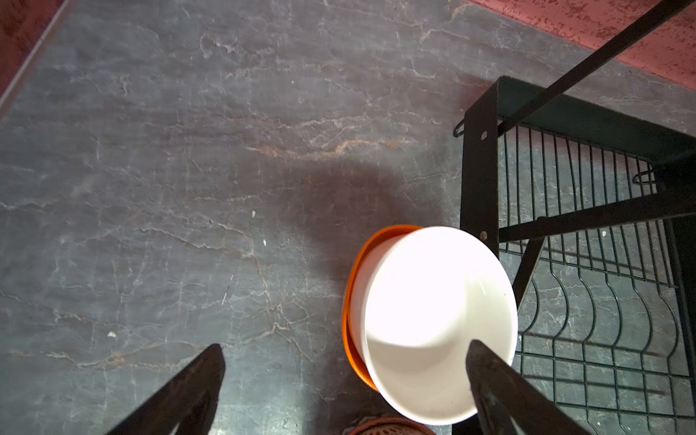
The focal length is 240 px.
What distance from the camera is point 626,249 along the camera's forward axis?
29.6 centimetres

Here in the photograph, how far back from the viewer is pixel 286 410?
0.209 metres

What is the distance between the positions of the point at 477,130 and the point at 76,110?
0.394 meters

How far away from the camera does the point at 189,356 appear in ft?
0.675

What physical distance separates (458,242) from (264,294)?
17.2 cm

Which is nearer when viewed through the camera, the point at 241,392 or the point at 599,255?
the point at 241,392

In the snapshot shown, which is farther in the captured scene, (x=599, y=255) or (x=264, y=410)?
(x=599, y=255)

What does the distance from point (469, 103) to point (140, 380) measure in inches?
17.15

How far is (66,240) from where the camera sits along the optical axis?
0.685 feet

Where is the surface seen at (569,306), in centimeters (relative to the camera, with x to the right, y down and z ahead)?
(24.7, 9.3, 26.9)

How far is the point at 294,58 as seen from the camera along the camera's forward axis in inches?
11.30

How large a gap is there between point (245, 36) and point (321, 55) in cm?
8.8

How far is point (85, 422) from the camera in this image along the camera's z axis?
185 millimetres

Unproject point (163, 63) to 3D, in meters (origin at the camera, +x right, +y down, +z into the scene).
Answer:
(-0.192, -0.151, 0.258)

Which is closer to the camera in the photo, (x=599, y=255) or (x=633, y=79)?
(x=599, y=255)

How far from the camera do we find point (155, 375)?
199mm

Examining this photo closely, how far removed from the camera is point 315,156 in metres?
0.265

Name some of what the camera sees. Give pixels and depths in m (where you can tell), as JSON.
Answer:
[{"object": "white bowl", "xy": [434, 319], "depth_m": 0.179}, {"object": "orange bowl", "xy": [348, 301]}]
